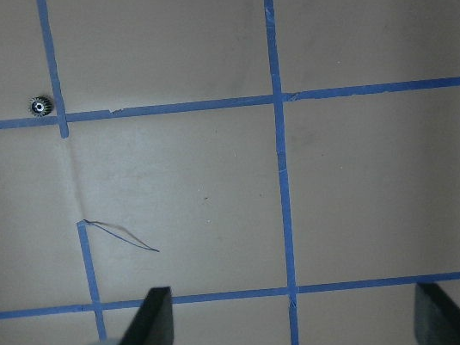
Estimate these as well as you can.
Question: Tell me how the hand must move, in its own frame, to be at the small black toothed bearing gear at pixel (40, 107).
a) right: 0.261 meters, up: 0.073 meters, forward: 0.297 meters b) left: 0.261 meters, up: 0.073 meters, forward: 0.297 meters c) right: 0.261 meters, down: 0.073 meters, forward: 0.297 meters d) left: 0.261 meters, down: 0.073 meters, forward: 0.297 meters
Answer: b)

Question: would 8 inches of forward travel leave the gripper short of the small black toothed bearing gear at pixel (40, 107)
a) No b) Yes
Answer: b)

